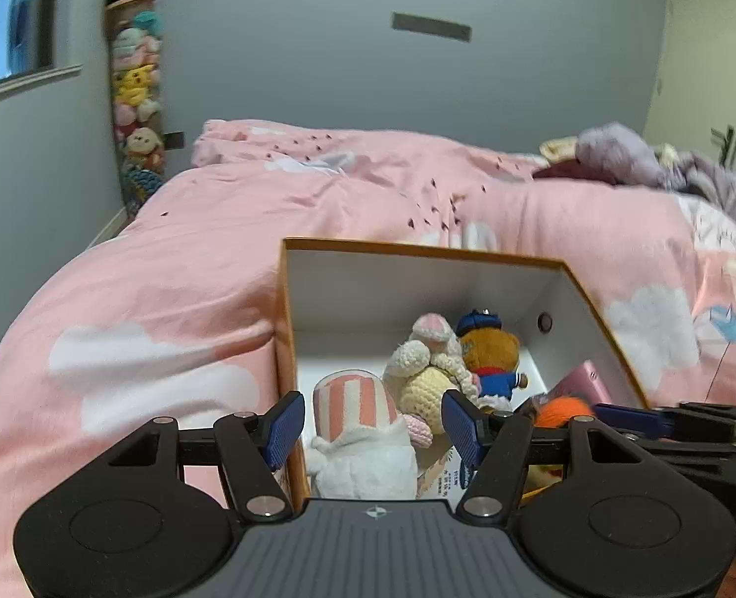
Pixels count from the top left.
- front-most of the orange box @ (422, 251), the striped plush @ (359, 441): The striped plush
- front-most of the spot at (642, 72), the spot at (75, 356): The spot at (75, 356)
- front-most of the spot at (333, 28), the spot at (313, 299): The spot at (313, 299)
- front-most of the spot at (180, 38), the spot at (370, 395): The spot at (370, 395)
